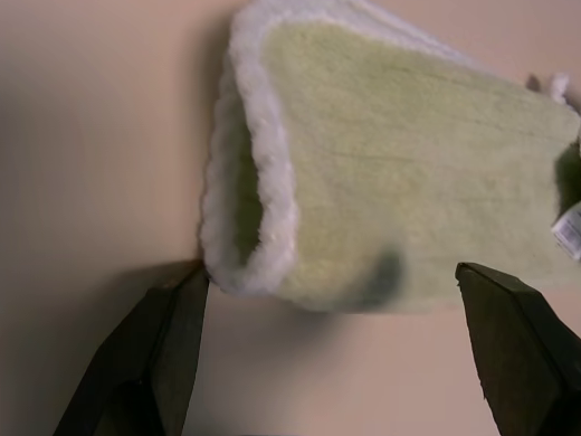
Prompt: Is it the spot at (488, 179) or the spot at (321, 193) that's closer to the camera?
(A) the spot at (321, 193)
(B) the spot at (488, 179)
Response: A

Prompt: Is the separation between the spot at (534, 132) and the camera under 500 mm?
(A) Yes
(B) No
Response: A

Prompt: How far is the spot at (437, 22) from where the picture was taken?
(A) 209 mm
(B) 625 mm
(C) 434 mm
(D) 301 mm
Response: A

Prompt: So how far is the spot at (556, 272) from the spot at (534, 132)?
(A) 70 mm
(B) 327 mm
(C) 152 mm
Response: A

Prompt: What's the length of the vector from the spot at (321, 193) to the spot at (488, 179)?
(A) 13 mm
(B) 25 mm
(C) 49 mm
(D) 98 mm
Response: D

